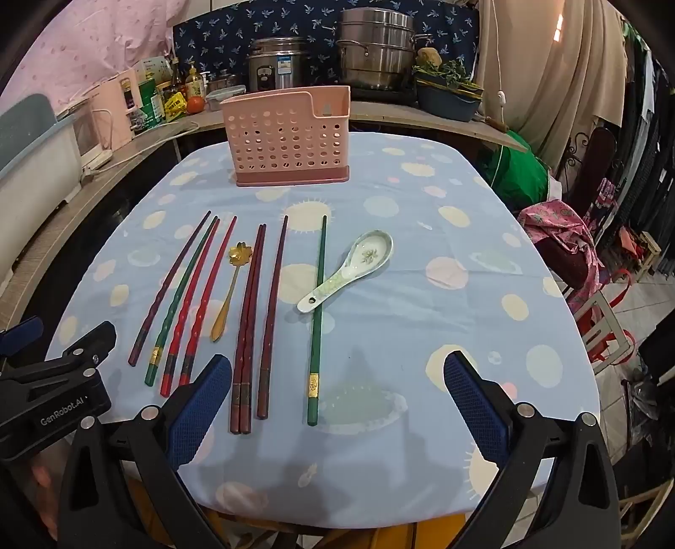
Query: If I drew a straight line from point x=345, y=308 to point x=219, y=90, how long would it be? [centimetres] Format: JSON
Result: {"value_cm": 103.7}
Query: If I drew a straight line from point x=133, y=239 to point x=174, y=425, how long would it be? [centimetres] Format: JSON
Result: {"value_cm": 38.5}
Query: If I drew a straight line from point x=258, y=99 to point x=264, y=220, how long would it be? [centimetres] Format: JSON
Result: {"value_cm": 17.3}
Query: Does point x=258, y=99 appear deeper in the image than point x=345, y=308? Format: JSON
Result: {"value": true}
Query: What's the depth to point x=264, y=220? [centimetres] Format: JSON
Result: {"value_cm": 32.2}
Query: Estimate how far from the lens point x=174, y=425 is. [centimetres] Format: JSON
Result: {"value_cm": 5.8}
